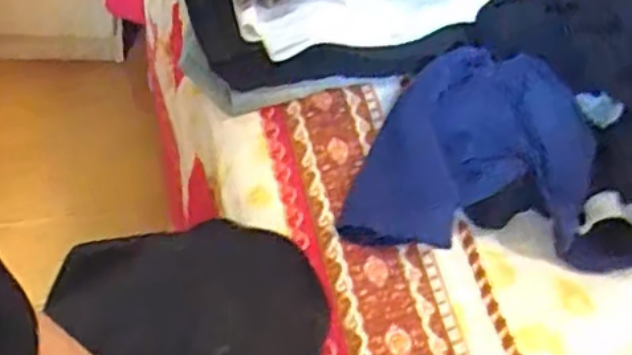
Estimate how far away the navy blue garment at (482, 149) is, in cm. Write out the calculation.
Opposite edges: (354, 178), (591, 178)
Real size ≈ 21.1 cm
Apparent size = 591 − 354 = 237 px
Focal length ≈ 770 px
Depth = focal length × real size ÷ apparent size = 770 × 21.1 ÷ 237 = 68.6 cm
